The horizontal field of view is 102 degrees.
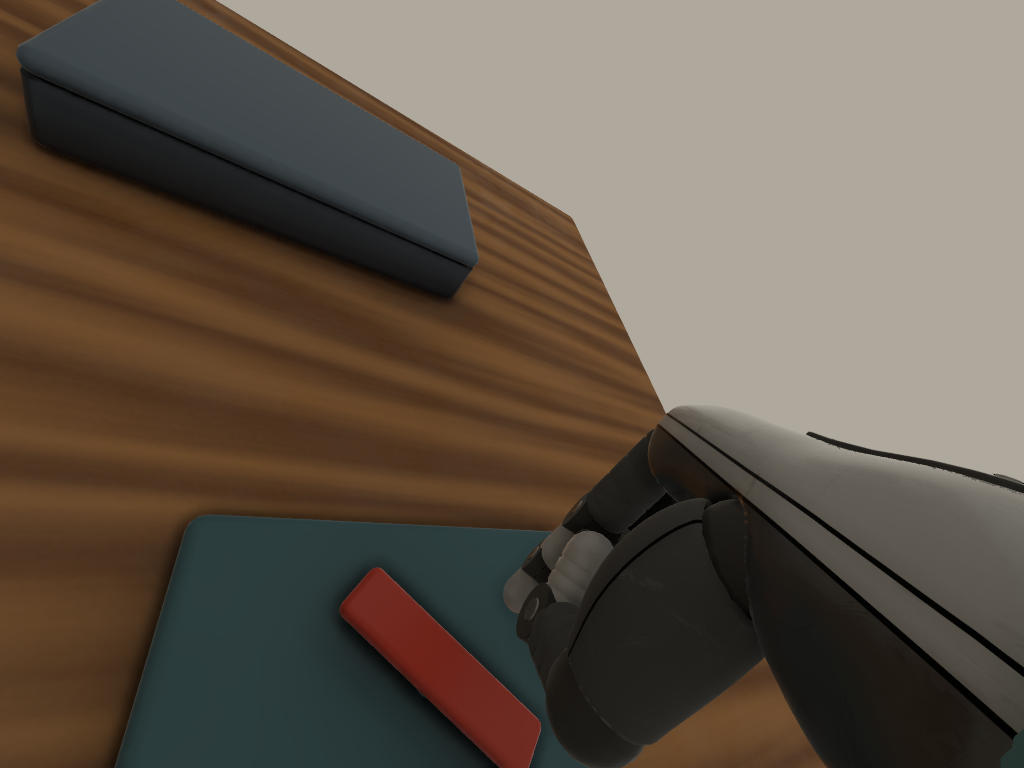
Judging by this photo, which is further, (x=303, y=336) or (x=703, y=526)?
(x=303, y=336)

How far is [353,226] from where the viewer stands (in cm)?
26.9

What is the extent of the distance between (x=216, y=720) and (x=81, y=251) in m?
0.206

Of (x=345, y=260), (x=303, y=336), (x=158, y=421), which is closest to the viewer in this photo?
(x=158, y=421)

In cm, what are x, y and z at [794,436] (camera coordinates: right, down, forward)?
(5.8, 1.1, 8.6)

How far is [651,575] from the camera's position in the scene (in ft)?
0.251

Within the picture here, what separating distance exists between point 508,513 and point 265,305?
0.180m

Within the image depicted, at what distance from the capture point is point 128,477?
0.499ft

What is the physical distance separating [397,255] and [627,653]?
276 mm

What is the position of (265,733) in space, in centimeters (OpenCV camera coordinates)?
(-7.4, 10.5, 12.5)

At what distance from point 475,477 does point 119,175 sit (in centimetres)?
25.5

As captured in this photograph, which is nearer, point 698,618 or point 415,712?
point 698,618

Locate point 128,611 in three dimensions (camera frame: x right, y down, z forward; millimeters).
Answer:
(-122, 72, 132)

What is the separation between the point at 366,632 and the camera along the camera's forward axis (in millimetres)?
145

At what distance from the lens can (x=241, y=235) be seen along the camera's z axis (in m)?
0.251

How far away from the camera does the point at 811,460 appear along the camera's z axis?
70 mm

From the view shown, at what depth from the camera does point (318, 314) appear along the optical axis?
249mm

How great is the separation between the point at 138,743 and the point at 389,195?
0.285m

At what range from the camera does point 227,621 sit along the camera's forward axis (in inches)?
5.32

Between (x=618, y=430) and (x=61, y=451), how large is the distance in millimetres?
335

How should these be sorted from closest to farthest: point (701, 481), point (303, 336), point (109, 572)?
point (701, 481), point (109, 572), point (303, 336)

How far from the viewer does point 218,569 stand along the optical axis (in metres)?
0.142

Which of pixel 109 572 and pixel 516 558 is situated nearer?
pixel 109 572
